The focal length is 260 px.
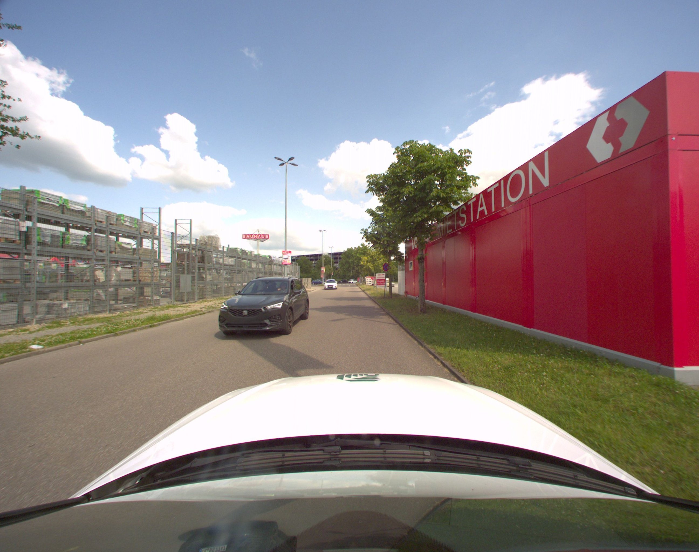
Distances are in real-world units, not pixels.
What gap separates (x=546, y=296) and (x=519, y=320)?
100 cm

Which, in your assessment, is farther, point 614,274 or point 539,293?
point 539,293

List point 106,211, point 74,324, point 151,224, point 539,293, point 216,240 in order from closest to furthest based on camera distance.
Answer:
point 539,293
point 74,324
point 106,211
point 151,224
point 216,240

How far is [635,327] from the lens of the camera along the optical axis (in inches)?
135

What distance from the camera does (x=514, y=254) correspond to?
5.91m

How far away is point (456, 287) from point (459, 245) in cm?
146

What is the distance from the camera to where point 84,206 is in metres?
10.6

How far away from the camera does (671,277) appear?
3127 millimetres

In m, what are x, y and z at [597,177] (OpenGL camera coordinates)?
(3.66, 1.44, -3.94)

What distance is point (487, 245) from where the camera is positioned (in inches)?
280

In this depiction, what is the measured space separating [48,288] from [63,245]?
1.88 metres

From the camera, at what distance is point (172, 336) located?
24.1ft

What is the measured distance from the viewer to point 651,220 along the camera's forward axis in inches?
127

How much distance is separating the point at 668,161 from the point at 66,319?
16.0m

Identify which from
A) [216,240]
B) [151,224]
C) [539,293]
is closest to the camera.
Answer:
[539,293]

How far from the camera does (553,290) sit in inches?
190

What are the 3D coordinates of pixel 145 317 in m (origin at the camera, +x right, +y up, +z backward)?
(-7.90, -1.59, -9.90)

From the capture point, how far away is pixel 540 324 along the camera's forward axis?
202 inches

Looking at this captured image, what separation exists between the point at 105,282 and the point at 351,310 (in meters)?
10.7

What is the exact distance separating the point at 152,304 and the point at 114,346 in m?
8.33

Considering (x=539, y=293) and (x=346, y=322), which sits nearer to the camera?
(x=539, y=293)

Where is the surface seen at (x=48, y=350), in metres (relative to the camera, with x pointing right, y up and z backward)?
(-7.04, -1.72, -6.02)
